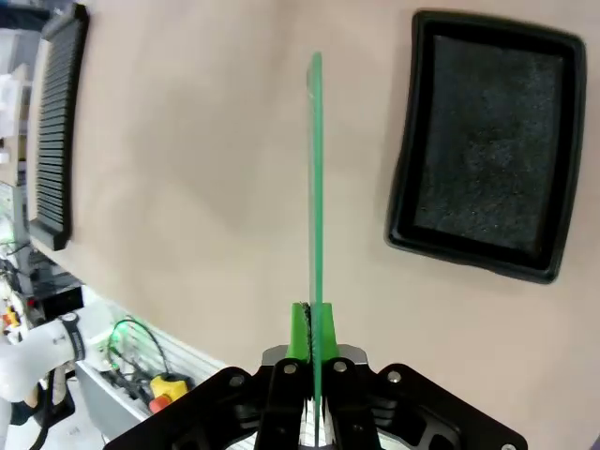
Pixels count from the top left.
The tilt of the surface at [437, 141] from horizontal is 1 degree.
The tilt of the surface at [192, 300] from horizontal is 0 degrees.
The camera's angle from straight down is 29 degrees.
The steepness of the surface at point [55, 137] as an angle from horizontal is 1 degree.
